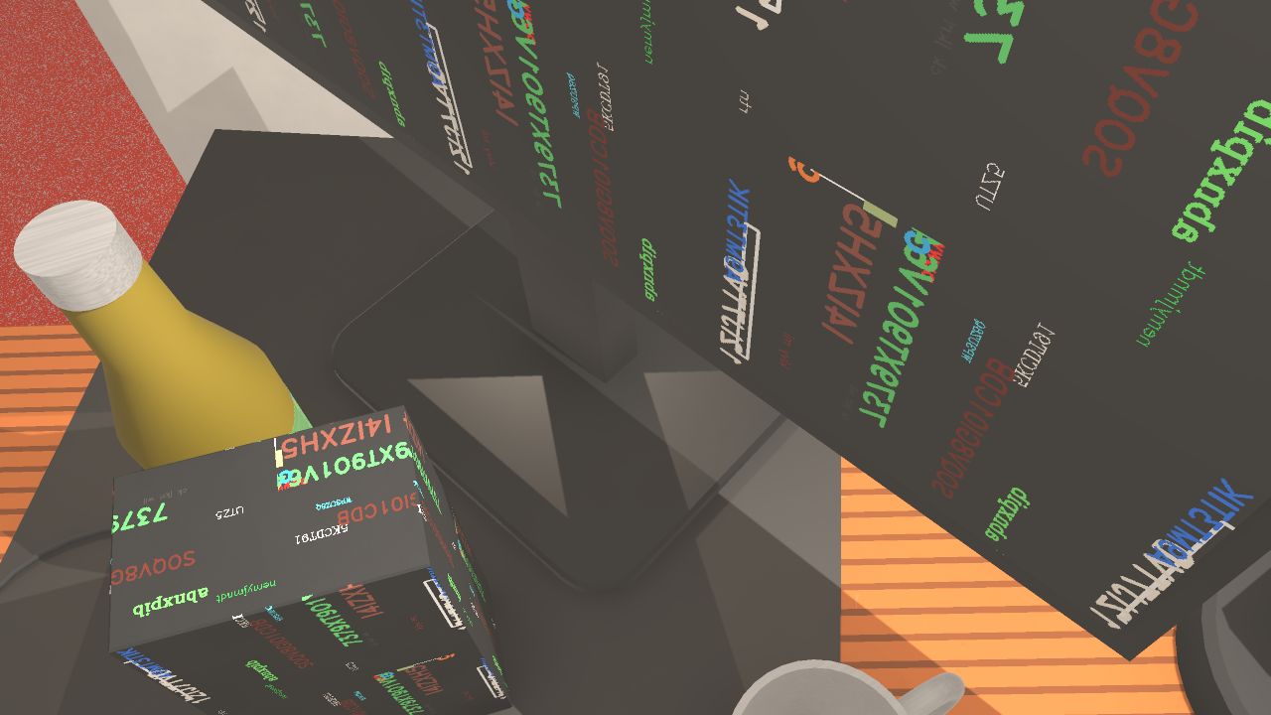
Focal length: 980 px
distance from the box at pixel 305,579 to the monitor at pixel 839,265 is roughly 0.19 meters
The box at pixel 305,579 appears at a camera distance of 0.30 meters.
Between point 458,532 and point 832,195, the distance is 0.21 meters.
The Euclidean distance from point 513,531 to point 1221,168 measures 0.36 meters.
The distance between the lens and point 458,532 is 0.40 meters.
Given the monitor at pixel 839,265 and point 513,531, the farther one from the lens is point 513,531.
